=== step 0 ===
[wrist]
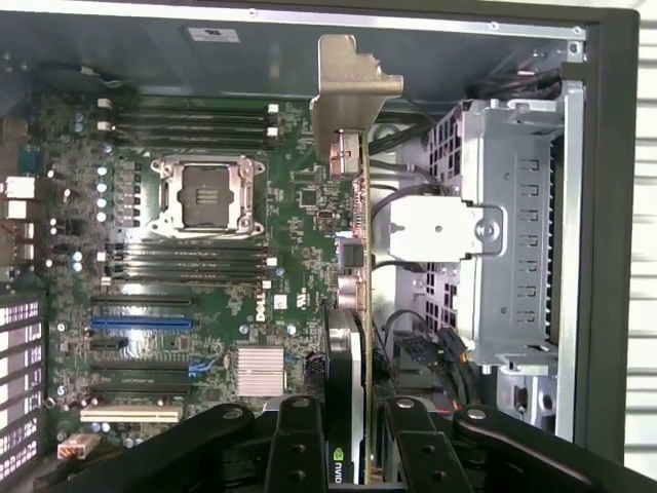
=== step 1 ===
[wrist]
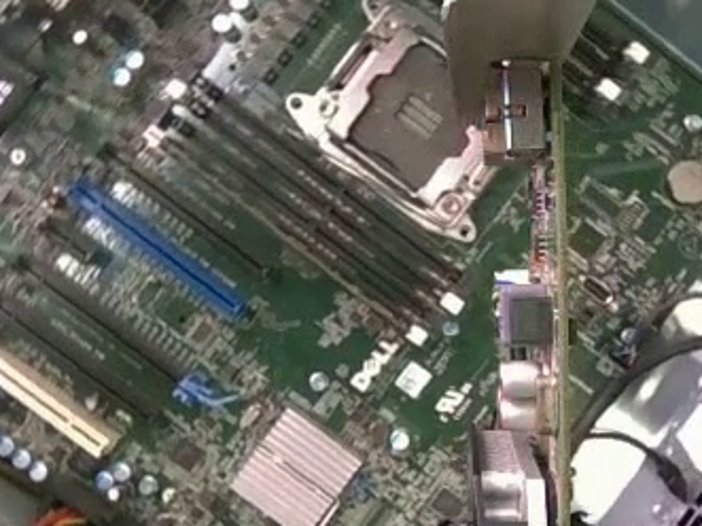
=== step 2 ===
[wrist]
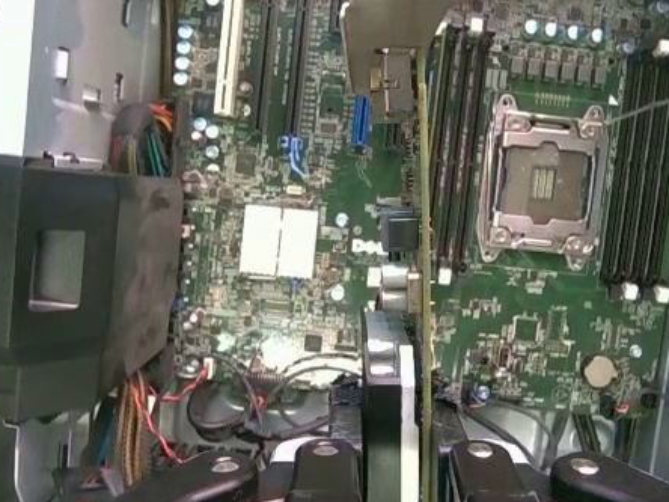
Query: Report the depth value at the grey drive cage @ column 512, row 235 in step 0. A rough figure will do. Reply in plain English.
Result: The grey drive cage @ column 512, row 235 in step 0 sits about 12 inches away.
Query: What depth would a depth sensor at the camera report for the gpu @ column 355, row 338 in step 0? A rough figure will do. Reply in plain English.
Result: About 5 inches from the camera.
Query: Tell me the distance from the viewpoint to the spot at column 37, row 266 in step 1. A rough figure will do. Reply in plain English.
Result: I'd say 15 inches.
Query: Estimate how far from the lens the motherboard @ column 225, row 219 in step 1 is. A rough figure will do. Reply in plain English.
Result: Looks like 15 inches.
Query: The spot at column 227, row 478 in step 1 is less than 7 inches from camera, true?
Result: no
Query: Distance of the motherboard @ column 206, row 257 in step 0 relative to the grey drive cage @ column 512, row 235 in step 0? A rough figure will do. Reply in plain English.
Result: Just about 10 inches.
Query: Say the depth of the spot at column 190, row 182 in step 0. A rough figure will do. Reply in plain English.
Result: It's 14 inches away.
